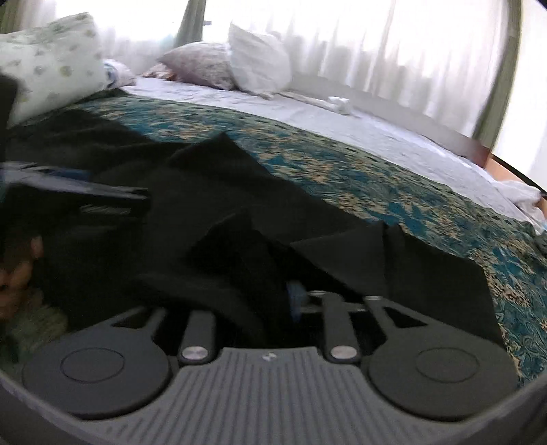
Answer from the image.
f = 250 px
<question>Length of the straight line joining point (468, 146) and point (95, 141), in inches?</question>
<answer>77.8in.</answer>
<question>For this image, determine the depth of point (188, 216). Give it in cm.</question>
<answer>22.2cm.</answer>
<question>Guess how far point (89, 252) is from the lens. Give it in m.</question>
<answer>0.143m.</answer>
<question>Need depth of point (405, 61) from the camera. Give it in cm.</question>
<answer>126.4cm.</answer>
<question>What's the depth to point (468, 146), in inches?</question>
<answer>52.9in.</answer>
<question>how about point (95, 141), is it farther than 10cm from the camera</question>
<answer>Yes.</answer>
